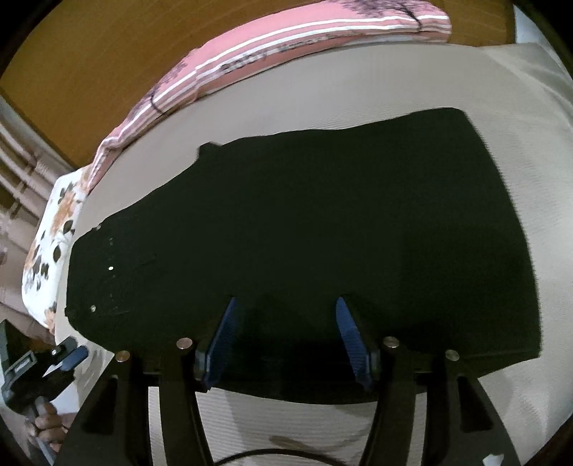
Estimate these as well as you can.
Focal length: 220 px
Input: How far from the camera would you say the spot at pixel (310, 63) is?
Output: about 28.6 cm
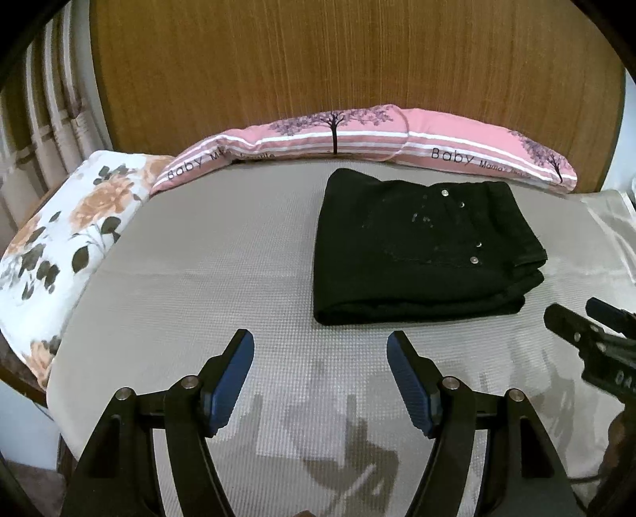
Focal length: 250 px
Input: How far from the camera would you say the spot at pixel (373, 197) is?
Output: about 31.0 cm
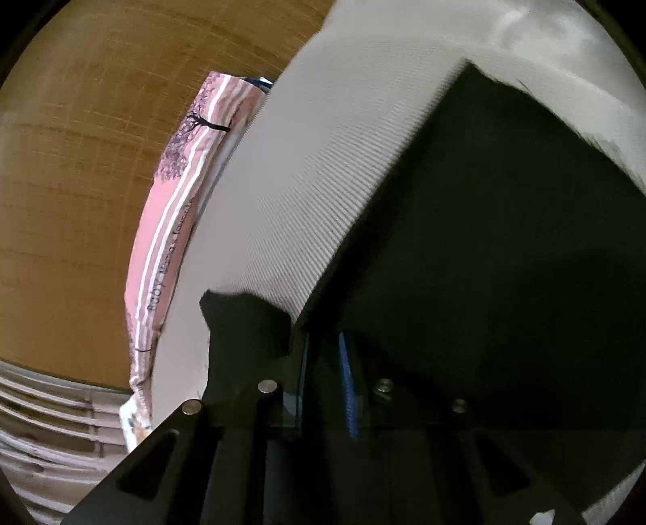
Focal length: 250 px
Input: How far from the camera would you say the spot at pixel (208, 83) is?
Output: about 27.6 cm
